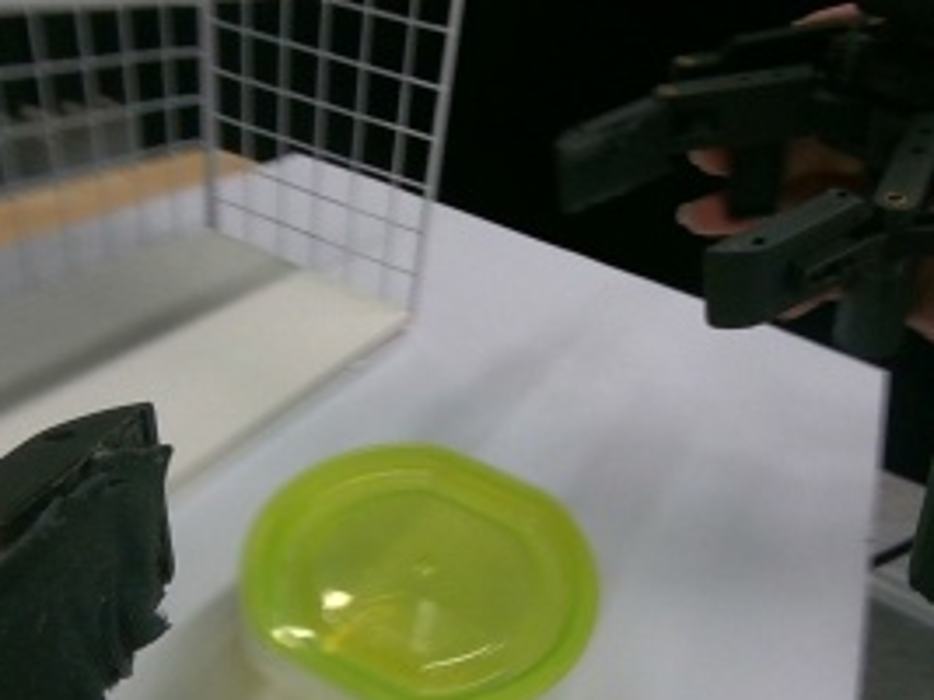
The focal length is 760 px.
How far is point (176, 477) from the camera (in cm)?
30.4
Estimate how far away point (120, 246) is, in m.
0.454
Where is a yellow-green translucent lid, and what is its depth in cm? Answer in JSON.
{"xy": [421, 575], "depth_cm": 23.5}
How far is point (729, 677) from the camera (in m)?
0.291
